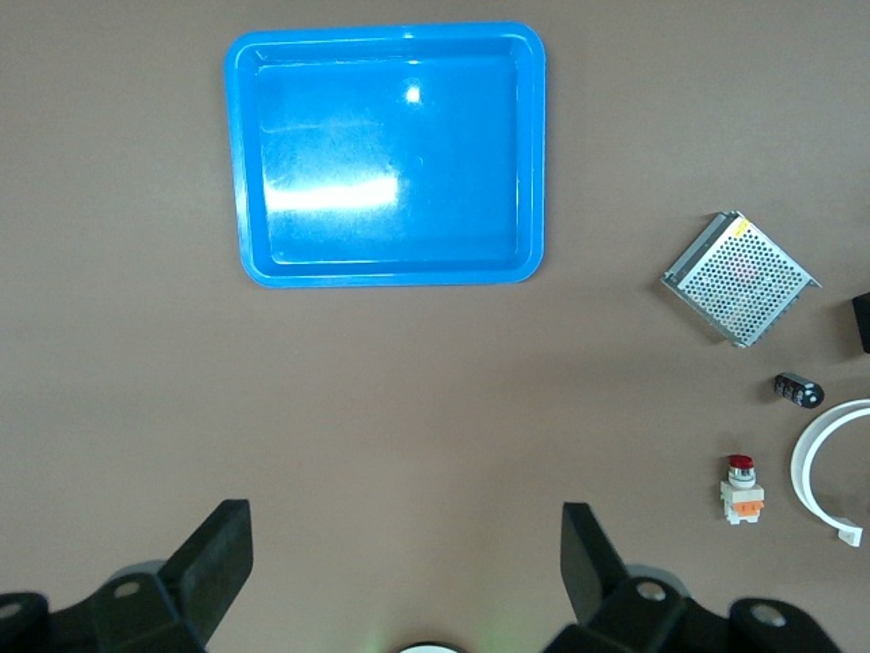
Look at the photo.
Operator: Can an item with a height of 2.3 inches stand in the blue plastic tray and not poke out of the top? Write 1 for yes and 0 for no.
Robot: 0
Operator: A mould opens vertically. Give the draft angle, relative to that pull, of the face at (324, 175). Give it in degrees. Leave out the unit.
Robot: 90
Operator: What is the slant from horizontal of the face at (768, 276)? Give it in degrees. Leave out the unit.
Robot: 1
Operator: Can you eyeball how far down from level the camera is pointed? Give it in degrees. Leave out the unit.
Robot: 79
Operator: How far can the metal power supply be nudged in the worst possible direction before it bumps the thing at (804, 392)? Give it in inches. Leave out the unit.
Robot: 2.7
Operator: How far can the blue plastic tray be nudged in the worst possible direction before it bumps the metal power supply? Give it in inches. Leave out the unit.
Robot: 5.5
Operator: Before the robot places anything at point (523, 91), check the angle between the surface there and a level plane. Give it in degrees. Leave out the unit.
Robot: 54
